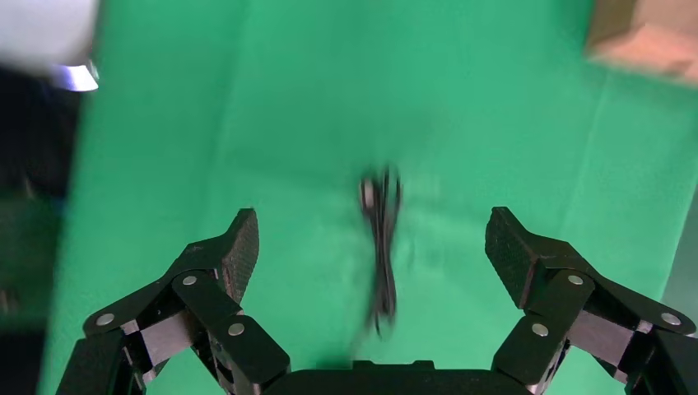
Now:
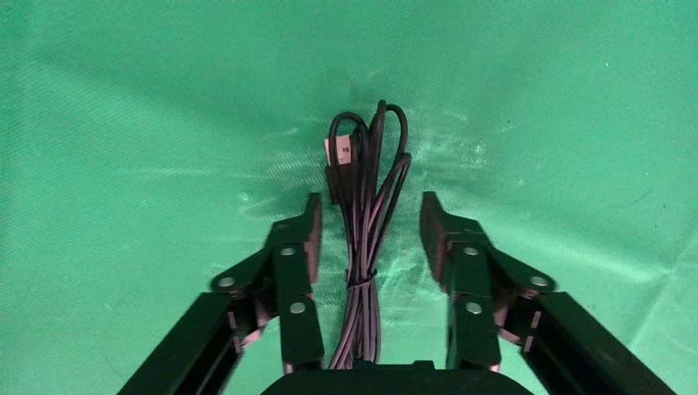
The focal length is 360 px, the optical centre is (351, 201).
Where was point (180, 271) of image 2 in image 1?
[283, 259]
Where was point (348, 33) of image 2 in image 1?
[362, 129]
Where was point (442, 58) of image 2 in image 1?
[409, 135]
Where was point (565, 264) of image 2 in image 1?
hidden
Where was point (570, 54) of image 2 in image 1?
[472, 127]
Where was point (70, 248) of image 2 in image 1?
hidden
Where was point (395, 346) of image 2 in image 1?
[402, 294]
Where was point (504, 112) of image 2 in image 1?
[444, 158]
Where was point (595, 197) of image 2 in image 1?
[500, 198]
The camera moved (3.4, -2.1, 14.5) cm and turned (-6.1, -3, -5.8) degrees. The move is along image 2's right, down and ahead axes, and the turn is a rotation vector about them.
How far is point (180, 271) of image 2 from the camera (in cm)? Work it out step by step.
Match in image 1: (283, 259)
Lens distortion: small
Without the rotation = (283, 259) rotated by (6.1, 3, 5.8) degrees = (299, 214)
Shift in x = 299 − 180 = 119 px
Pixels from centre = 299 − 351 = -52 px
Depth = (focal length × move right − pixels from centre × move ahead) / shift = (360 × 3.4 − (-52) × 14.5) / 119 = (1224 − (-754)) / 119 = 1978 / 119 = 16.6 cm
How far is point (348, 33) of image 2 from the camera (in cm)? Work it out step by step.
Match in image 1: (362, 129)
Lens distortion: small
Without the rotation = (362, 129) rotated by (6.1, 3, 5.8) degrees = (391, 90)
Shift in y = 90 − 33 = 57 px
Pixels from centre = 90 − 201 = -111 px
Depth = (focal length × move down − pixels from centre × move ahead) / shift = (360 × (-2.1) − (-111) × 14.5) / 57 = (-756 − (-1609.5)) / 57 = 853.5 / 57 = 15.0 cm
